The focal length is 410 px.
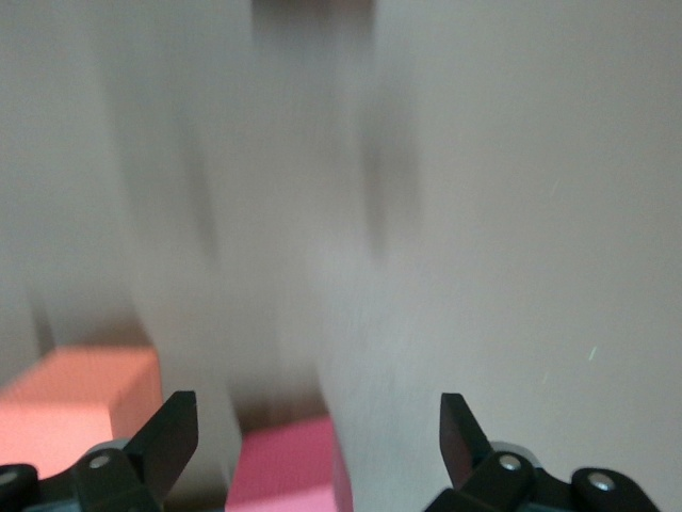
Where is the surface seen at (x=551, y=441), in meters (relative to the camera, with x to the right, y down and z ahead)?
(0.141, 0.122, 0.278)

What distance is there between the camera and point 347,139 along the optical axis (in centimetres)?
22.7

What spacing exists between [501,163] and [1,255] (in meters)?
0.29

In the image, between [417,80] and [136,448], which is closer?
[136,448]

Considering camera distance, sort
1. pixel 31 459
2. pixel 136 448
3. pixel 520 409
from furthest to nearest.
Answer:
pixel 520 409, pixel 31 459, pixel 136 448

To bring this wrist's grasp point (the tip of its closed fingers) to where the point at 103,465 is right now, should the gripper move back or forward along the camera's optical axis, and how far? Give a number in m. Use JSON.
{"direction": "back", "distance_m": 0.062}

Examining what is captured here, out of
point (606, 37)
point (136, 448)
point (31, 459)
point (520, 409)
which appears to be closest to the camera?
point (136, 448)

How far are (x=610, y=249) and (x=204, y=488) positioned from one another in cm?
30.3

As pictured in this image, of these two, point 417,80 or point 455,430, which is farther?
point 417,80

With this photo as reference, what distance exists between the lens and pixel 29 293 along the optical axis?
24.1cm

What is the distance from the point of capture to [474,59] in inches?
8.63

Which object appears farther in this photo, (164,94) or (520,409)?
(520,409)

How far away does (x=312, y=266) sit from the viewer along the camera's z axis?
24.3 centimetres

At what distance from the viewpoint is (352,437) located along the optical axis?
271 millimetres

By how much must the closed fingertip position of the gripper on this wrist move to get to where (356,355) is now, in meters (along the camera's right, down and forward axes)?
(0.018, -0.003, 0.093)

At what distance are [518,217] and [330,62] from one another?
13.6 cm

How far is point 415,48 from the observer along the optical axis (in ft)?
0.71

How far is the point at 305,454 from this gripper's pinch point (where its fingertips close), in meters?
0.09

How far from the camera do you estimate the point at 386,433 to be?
0.890 feet

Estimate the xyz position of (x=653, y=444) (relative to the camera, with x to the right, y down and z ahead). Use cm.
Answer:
(21.3, 12.6, 28.2)

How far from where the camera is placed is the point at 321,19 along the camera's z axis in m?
0.21

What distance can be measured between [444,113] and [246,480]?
23.0 cm

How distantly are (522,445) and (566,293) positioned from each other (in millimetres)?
109

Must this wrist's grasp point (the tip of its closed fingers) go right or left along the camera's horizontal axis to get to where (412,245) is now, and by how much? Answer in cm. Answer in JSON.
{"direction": "right", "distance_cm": 5.0}

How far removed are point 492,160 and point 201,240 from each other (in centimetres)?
17.2

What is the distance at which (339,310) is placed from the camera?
0.25 meters

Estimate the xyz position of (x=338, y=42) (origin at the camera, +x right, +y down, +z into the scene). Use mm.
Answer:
(-3, -114, 215)
